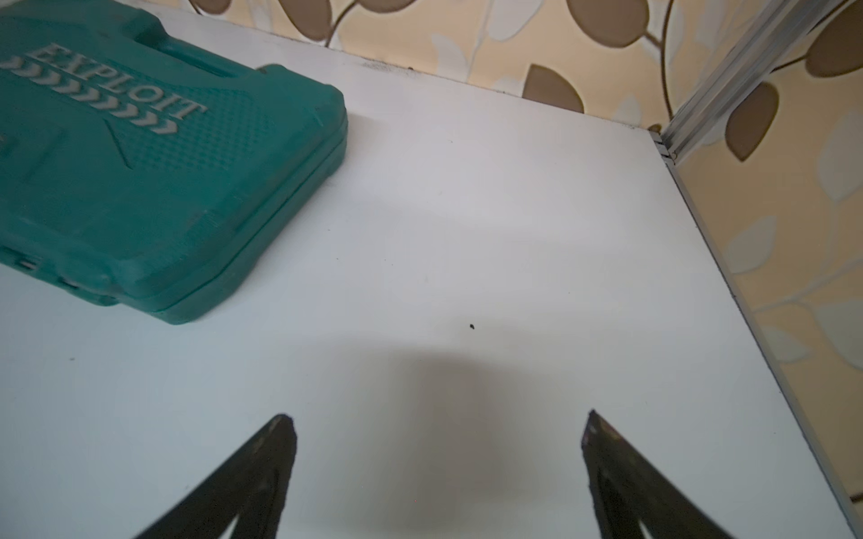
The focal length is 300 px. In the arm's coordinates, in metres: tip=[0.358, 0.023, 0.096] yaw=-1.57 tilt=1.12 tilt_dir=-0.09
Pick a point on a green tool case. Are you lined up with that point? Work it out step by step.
Green tool case: at (166, 150)
Going straight down, the gripper lands at: (410, 466)
Error right in the picture ≈ -0.161 m
Error up in the picture ≈ 0.140 m
Picture right, in the arm's axes = (cos(yaw), sin(yaw)) = (cos(-1.57), sin(-1.57)) = (0.001, -1.000)
Picture up, in the arm's axes = (-sin(yaw), cos(yaw)) = (1.000, 0.001)
Move = error right × picture right + error up × picture up = -0.161 × (0.001, -1.000) + 0.140 × (1.000, 0.001) = (0.140, 0.161) m
Goal = tip + move = (0.358, 0.023) + (0.140, 0.161) = (0.498, 0.184) m
Distance to move = √(0.140² + 0.161²) = 0.213 m
Lined up (within 0.02 m)? 0.213 ≥ 0.02, so no
